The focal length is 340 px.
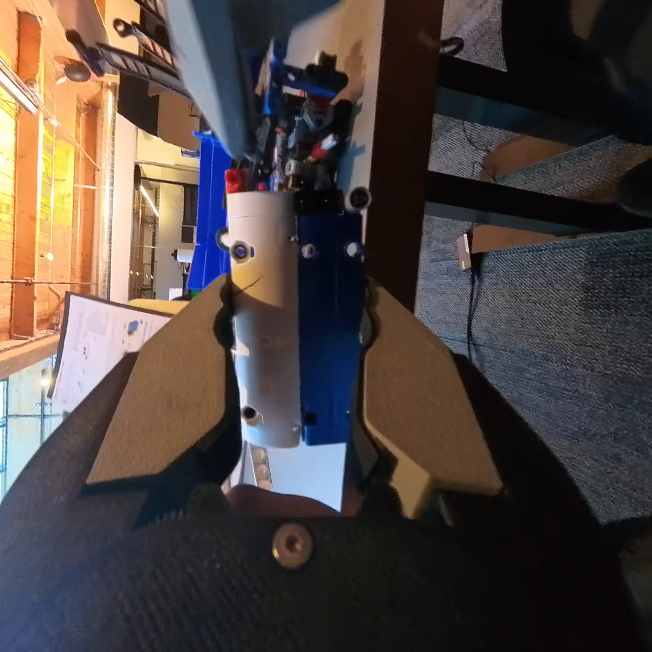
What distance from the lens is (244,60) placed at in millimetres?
93

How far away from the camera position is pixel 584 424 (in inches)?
29.15

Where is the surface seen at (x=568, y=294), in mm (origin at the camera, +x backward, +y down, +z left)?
(-771, -71, -513)

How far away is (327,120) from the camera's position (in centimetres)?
18.6

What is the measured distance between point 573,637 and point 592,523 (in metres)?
0.02

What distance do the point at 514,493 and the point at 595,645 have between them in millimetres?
20

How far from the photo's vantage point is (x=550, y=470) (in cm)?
7.0

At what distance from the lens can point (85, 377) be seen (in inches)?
30.17

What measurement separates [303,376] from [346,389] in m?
0.02

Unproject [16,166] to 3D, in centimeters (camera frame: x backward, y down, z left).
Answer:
(-437.0, -230.7, 449.1)

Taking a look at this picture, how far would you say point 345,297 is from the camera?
12.3cm

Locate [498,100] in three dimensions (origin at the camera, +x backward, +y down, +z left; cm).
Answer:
(-59.0, -38.8, -29.0)

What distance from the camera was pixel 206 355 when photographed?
3.47 inches

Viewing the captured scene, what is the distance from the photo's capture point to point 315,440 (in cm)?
13.6

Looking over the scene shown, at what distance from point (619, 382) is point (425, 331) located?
30.73 inches

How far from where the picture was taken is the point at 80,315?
787 mm

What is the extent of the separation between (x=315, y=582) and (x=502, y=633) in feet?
0.08

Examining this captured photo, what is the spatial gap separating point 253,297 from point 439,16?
172mm
